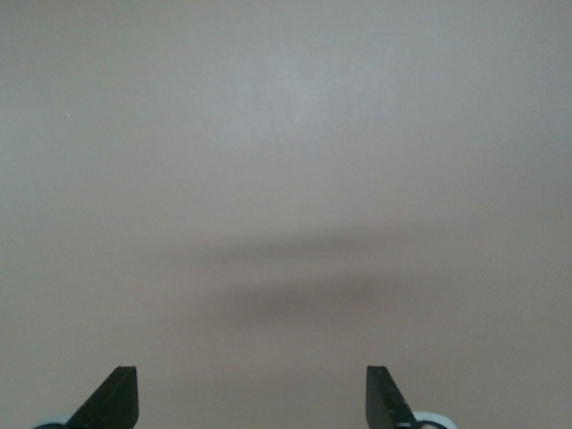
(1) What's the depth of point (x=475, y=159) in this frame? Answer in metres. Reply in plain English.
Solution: It's 0.549m away.
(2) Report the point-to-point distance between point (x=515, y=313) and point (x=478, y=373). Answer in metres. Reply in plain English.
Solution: Roughly 0.110m.
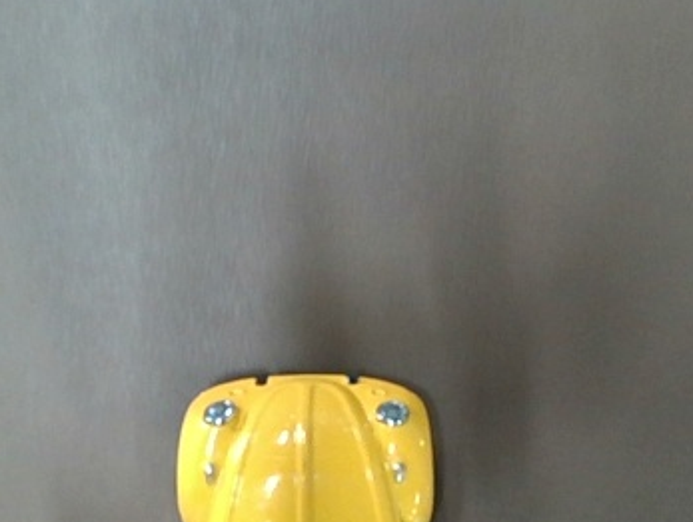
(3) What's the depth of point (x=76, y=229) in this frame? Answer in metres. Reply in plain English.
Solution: It's 0.148m away.
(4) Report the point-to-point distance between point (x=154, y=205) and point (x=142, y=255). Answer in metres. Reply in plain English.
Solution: Roughly 0.010m.
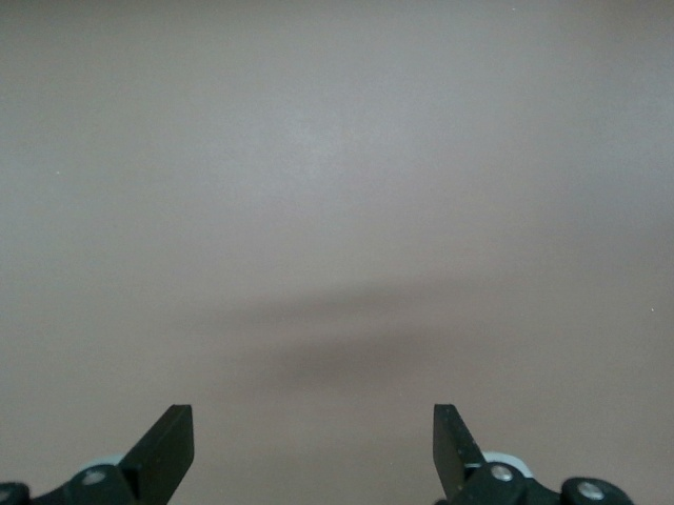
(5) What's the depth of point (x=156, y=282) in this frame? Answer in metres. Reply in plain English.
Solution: It's 0.556m away.
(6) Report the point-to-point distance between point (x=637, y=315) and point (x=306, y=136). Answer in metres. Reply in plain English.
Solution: Roughly 0.530m.
